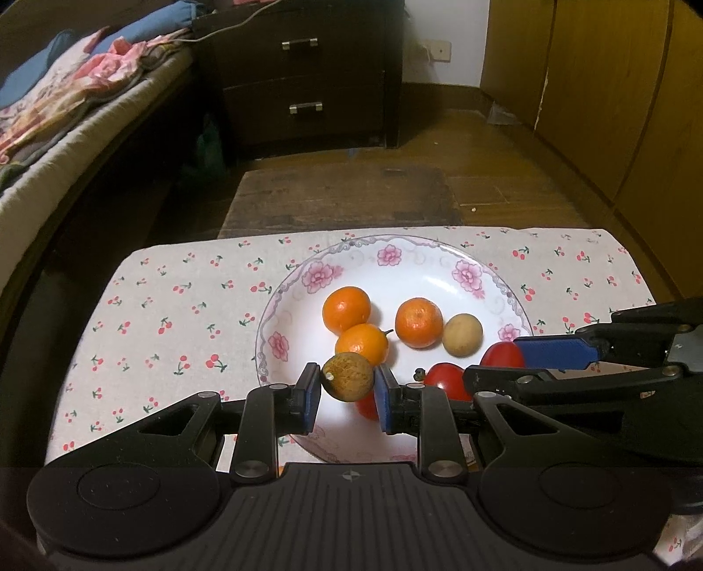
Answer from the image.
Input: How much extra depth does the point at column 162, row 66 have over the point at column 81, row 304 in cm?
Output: approximately 19.3 centimetres
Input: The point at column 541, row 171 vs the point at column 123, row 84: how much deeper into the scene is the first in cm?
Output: approximately 51.9 centimetres
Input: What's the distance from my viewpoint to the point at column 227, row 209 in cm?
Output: approximately 76.1 centimetres
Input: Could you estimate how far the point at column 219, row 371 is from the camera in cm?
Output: approximately 22.9 centimetres
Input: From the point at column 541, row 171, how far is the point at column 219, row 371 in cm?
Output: approximately 109.4 centimetres
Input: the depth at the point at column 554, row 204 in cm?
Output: approximately 78.8 centimetres
